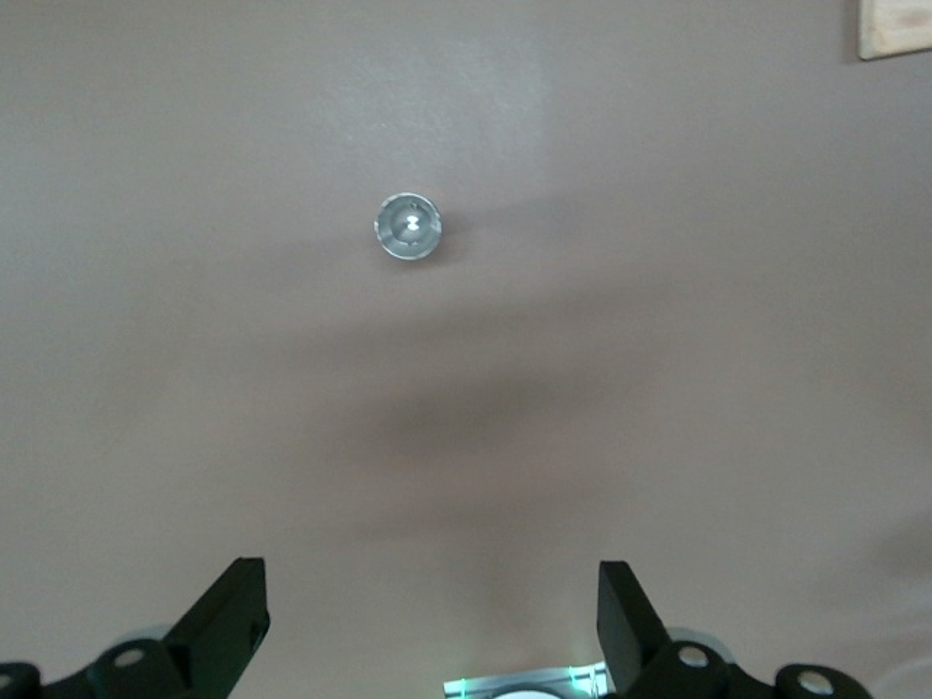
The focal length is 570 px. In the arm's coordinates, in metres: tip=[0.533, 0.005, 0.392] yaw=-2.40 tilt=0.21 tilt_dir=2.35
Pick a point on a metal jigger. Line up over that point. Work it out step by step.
Metal jigger: pixel (409, 227)
Where the gripper would land: (455, 297)
Offset right in the picture ≈ -0.037 m
Offset up in the picture ≈ 0.069 m
Picture right, in the arm's axes = (cos(yaw), sin(yaw)) = (cos(-2.40), sin(-2.40)) = (-0.737, -0.675)
Picture up, in the arm's axes = (-sin(yaw), cos(yaw)) = (0.675, -0.737)
Move = offset right × picture right + offset up × picture up = -0.037 × (-0.737, -0.675) + 0.069 × (0.675, -0.737) = (0.074, -0.026) m
New position = tip + move = (0.533, 0.005) + (0.074, -0.026) = (0.607, -0.021) m
Length of the move = √(0.074² + (-0.026)²) = 0.078 m
Lined up already (within 0.02 m)? 0.078 ≥ 0.02, so no
